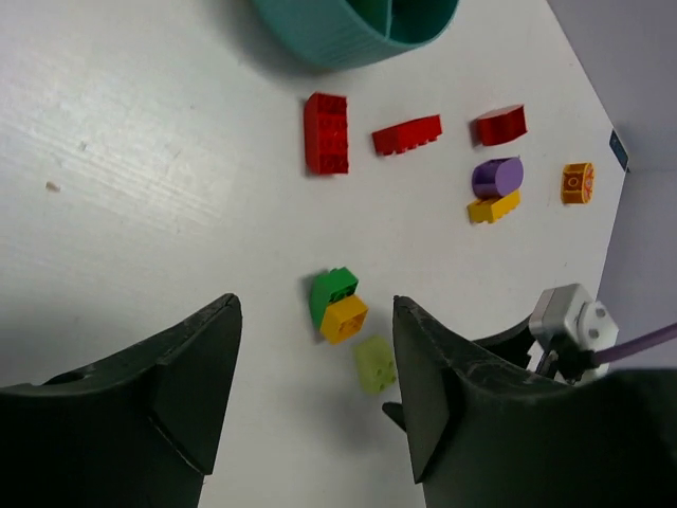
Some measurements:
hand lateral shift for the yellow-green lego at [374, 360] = 2 inches right
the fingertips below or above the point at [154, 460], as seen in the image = above
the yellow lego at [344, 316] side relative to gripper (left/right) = right
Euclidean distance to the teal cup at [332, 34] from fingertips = 8 inches
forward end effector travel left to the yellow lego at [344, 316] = 4 inches
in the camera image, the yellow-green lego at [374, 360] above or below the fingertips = below
